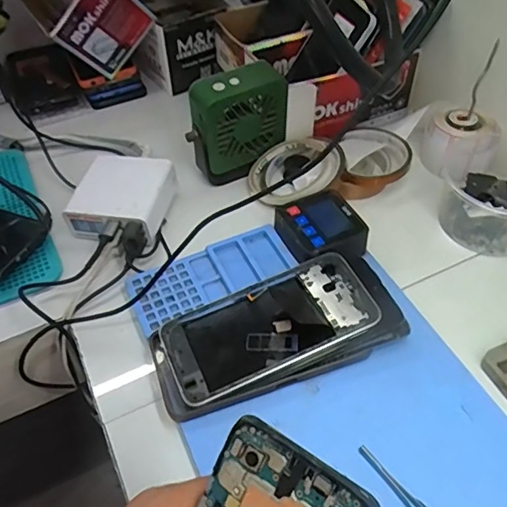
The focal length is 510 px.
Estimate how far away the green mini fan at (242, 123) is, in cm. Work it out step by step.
Edge pixels: (235, 68), (234, 180)
Actual span ≈ 11.8 cm
Span in pixels = sqrt((235 - 234)^2 + (180 - 68)^2) = 112 px
Depth = focal length * actual span / span in pixels = 510 * 11.8 / 112 = 53.7 cm
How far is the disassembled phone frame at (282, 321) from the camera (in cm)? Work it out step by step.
Edge pixels: (171, 373), (366, 289)
Actual span ≈ 16.9 cm
Span in pixels = sqrt((366 - 171)^2 + (373 - 289)^2) = 212 px
Depth = focal length * actual span / span in pixels = 510 * 16.9 / 212 = 40.7 cm
